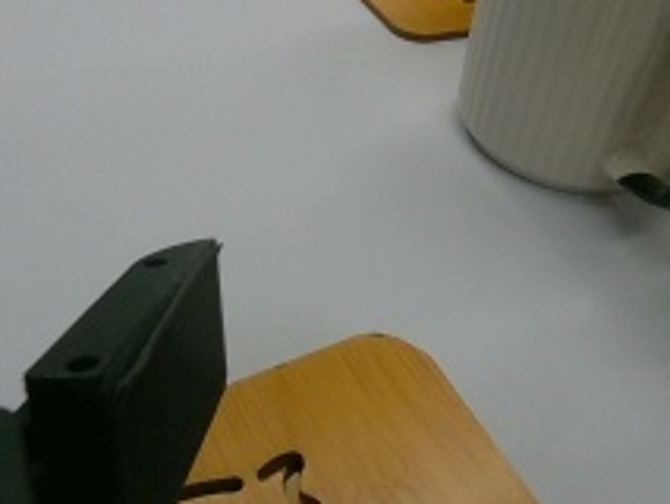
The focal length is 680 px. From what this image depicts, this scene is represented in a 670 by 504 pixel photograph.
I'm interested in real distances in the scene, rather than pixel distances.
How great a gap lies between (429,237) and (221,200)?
6.7cm

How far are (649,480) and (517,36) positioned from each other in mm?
134

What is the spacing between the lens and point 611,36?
0.621ft

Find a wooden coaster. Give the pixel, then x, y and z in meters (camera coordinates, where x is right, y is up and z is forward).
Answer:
(360, 486), at (0.006, -0.050, 0.146)

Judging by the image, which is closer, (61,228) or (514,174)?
(61,228)

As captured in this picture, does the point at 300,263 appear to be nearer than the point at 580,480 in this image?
No

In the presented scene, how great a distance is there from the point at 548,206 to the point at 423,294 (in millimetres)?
65

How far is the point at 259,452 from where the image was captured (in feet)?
0.492

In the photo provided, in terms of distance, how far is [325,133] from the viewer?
0.250 meters

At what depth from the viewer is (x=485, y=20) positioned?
222 mm

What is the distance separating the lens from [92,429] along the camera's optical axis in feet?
0.215

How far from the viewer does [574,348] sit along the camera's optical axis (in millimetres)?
187

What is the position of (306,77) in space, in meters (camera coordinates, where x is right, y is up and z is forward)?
(-0.011, 0.071, 0.276)

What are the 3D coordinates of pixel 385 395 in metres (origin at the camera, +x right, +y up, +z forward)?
(0.012, -0.034, 0.162)

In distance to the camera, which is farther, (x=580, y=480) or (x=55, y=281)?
(x=55, y=281)

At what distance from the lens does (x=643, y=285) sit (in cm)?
20.6

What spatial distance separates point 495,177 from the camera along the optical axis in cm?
23.8

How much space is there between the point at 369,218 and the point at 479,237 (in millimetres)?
36
